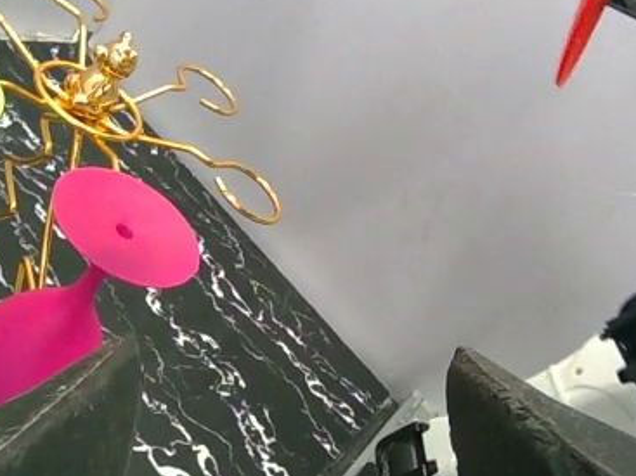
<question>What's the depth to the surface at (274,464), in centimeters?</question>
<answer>69.8 cm</answer>
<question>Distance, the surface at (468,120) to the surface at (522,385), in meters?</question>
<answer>0.756 m</answer>
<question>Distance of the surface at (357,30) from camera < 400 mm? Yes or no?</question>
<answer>no</answer>
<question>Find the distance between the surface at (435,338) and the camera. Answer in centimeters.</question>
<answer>91.1 cm</answer>
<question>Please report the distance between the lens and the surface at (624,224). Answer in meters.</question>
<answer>0.779 m</answer>
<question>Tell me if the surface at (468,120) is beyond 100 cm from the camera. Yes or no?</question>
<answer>no</answer>
